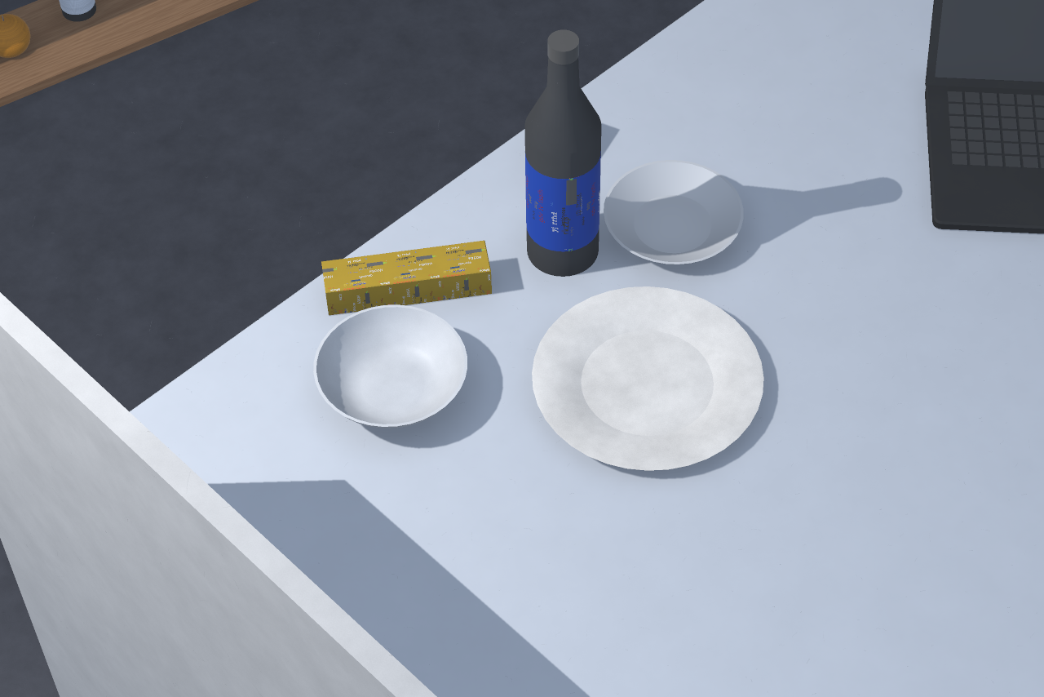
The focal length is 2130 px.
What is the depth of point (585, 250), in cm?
220.7
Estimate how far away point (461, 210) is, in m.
2.287
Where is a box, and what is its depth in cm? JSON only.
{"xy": [407, 277], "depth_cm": 218.0}
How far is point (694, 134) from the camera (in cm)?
235.2
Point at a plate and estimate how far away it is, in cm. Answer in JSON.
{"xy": [673, 211], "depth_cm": 227.6}
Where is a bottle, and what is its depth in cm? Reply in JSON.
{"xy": [563, 167], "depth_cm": 209.7}
